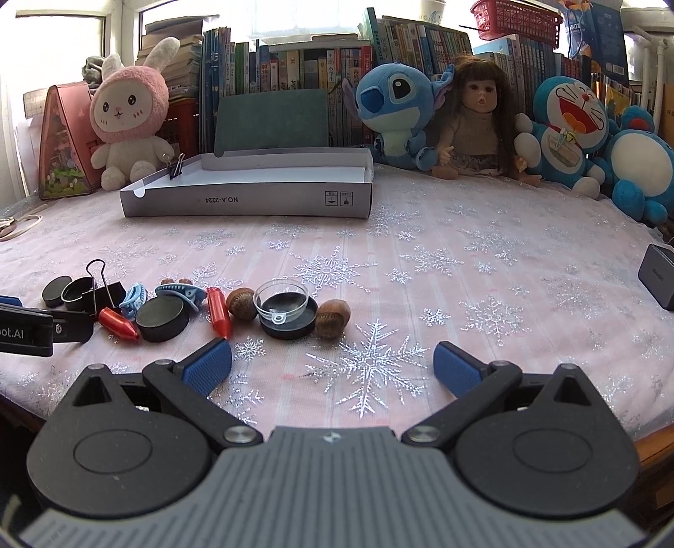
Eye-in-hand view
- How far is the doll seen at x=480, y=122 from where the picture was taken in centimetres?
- ~45.9 cm
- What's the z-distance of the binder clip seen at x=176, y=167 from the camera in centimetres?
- ~42.3 cm
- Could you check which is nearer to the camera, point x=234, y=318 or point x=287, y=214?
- point x=234, y=318
